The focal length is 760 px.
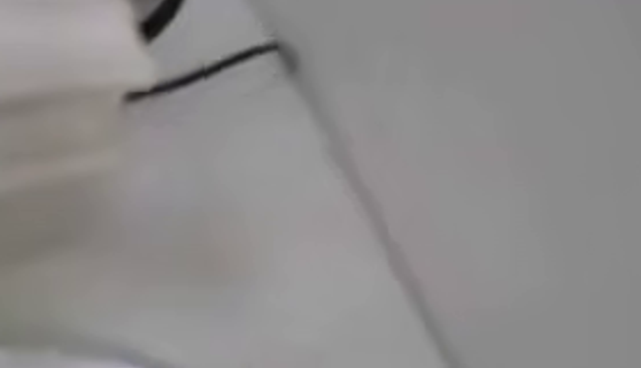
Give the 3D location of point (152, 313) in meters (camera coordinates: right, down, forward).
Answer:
(-0.093, 0.071, 0.411)

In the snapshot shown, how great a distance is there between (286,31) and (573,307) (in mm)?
295

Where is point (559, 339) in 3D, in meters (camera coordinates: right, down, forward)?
(0.139, 0.091, 0.442)

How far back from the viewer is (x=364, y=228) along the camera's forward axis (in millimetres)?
512

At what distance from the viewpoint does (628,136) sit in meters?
0.41

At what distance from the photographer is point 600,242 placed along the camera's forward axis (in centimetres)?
42.1

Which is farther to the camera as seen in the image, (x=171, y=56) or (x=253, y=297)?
(x=171, y=56)

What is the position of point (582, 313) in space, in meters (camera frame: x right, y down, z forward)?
(0.148, 0.074, 0.431)

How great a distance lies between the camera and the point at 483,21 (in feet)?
1.52

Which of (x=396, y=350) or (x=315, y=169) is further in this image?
(x=315, y=169)

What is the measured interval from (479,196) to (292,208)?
117 mm

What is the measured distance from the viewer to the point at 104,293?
1.324ft

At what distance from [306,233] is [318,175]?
4.7 centimetres

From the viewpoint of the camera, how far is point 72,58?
0.766 ft

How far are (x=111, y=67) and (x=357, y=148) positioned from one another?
318 mm

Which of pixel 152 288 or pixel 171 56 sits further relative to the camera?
pixel 171 56

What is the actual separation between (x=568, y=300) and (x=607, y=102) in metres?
0.11

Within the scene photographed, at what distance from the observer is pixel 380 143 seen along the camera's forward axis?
0.53 meters

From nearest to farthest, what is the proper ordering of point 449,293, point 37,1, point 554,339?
point 37,1
point 554,339
point 449,293

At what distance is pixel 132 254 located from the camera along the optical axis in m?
0.43

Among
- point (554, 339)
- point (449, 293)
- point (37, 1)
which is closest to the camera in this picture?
point (37, 1)

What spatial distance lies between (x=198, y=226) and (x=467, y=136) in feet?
0.57

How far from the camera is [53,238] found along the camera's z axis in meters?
0.41
